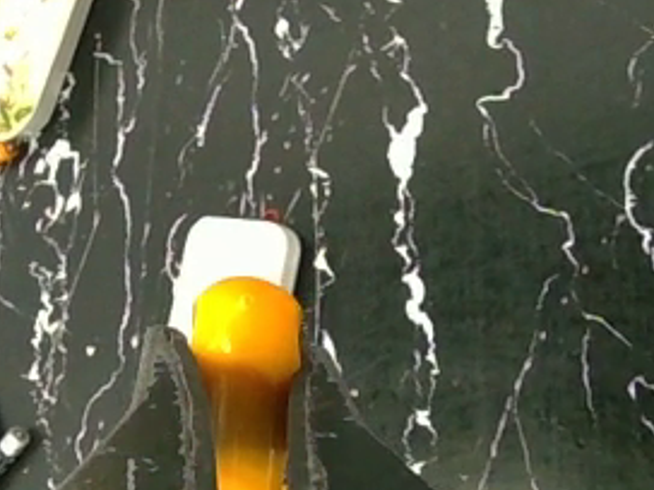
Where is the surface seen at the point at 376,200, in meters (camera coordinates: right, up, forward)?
(0.018, 0.016, 0.347)

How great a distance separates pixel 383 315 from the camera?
335mm

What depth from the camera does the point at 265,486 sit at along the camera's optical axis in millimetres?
133

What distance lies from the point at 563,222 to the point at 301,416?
0.700 ft

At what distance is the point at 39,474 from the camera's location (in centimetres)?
41.2

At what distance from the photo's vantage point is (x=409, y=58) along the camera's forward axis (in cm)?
35.3

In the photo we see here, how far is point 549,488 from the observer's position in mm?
291

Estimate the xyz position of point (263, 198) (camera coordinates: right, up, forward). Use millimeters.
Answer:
(-26, 19, 376)

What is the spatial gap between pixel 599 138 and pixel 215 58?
17.6cm

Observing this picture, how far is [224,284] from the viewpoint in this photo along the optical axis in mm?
128

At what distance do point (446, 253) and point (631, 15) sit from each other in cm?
9.8

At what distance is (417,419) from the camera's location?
1.048ft

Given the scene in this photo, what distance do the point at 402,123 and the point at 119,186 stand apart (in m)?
0.144

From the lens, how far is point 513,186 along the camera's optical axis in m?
0.319

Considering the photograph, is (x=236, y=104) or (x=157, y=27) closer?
(x=236, y=104)

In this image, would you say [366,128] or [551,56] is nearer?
[551,56]

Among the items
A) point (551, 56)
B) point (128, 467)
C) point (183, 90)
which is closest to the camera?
point (128, 467)

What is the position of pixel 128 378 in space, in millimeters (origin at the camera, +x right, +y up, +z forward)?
(-84, -56, 395)

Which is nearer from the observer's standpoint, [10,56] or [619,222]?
[619,222]

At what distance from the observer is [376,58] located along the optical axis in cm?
36.2

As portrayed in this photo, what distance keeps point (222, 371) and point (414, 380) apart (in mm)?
206

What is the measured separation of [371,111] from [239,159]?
2.48 inches

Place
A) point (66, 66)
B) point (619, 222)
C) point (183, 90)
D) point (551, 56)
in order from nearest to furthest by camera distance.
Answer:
point (619, 222)
point (551, 56)
point (183, 90)
point (66, 66)
